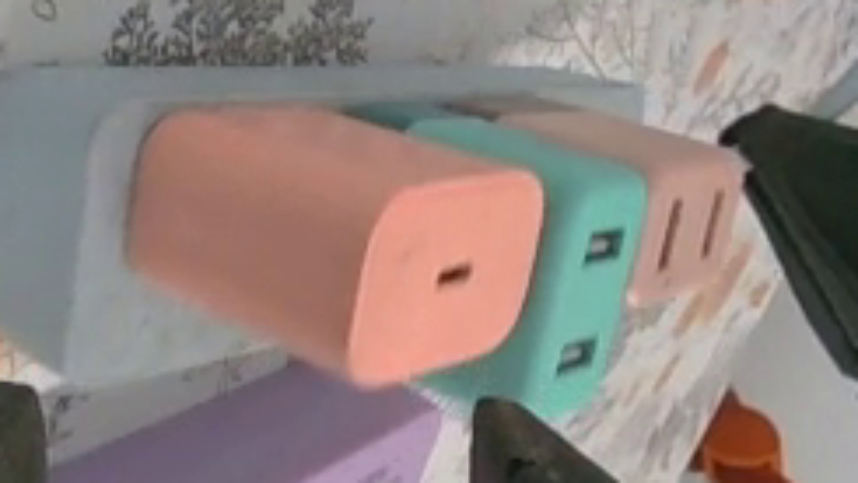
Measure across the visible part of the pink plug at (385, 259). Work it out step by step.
Physical span ≈ 6.0 cm
Edges: (136, 182), (524, 303)
Span in pixels = √((524 - 136)² + (303 - 182)²) = 406 px
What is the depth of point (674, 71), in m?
0.447
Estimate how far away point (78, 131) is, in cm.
19.5
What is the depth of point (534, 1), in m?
0.339
